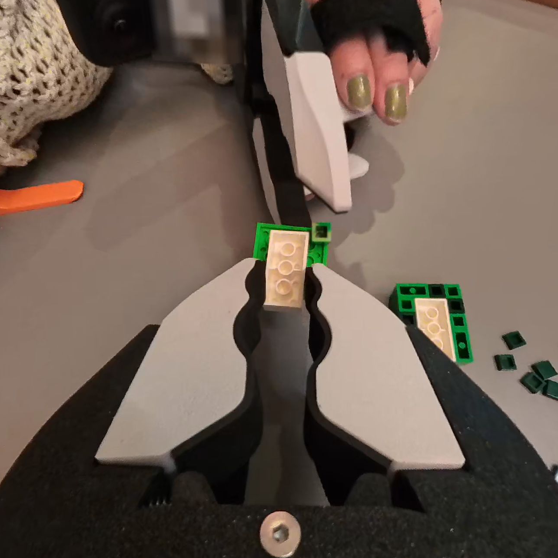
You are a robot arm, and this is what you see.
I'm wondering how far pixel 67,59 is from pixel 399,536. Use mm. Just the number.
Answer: 269
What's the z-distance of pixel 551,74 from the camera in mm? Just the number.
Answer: 266
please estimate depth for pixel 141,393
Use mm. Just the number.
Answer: 74
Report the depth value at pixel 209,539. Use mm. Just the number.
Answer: 47
